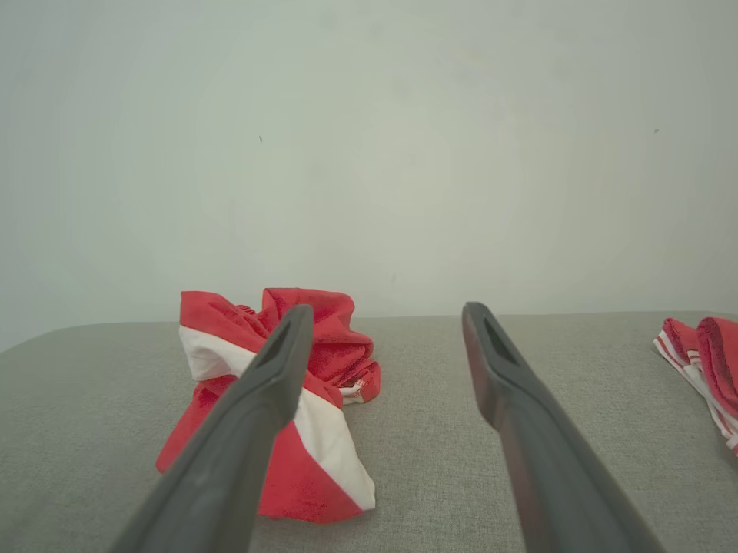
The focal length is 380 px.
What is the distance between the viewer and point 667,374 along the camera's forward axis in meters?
0.295

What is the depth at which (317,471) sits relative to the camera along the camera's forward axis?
0.642 feet

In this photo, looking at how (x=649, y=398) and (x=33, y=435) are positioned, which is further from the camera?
(x=33, y=435)

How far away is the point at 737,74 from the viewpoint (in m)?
0.437

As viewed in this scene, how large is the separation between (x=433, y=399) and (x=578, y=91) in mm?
453

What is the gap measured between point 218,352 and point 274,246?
0.463 meters

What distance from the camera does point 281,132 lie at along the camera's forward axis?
60.5 cm

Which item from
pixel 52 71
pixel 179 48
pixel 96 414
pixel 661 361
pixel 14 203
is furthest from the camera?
pixel 14 203

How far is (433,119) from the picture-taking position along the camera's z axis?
1.786 ft

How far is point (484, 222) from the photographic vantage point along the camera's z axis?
0.569 m

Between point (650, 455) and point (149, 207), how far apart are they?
0.788 metres

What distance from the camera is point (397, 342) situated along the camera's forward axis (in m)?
0.409

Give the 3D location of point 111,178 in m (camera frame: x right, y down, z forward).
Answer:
(-0.455, -0.172, 0.706)

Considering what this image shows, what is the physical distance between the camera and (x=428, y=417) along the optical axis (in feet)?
0.944

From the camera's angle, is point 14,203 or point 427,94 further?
point 14,203

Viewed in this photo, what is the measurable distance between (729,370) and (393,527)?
27.5 cm

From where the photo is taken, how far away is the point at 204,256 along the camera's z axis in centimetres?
70.9

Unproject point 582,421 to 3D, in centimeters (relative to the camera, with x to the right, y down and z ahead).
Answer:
(15.9, 10.8, 26.0)

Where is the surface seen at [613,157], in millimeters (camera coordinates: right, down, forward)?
(336, -166, 500)

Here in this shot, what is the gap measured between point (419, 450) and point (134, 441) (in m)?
0.236

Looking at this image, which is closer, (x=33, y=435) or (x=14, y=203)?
(x=33, y=435)

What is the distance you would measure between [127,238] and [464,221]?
61.8cm

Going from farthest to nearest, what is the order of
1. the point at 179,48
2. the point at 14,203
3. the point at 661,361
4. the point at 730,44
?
the point at 14,203 > the point at 179,48 > the point at 730,44 > the point at 661,361
